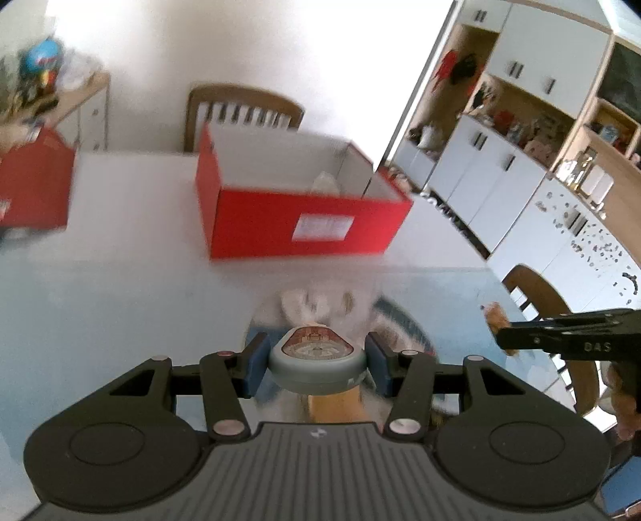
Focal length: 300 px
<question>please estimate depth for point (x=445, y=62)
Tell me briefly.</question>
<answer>2.31 meters or so.</answer>
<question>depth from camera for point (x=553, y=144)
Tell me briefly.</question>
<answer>1.62 meters, roughly.</answer>
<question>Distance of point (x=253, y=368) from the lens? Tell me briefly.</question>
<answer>It's 0.10 meters away.</answer>
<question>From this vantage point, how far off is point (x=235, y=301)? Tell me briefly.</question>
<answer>Depth: 0.33 meters.</answer>
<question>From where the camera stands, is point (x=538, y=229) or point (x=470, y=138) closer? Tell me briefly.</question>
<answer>That would be point (x=538, y=229).</answer>
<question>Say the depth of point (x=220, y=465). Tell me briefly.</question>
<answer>Roughly 0.05 meters from the viewpoint.</answer>
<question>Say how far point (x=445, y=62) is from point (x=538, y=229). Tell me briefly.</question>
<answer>Close to 1.94 meters.</answer>
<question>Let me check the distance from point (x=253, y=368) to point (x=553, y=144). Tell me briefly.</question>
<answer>Just about 2.58 meters.</answer>
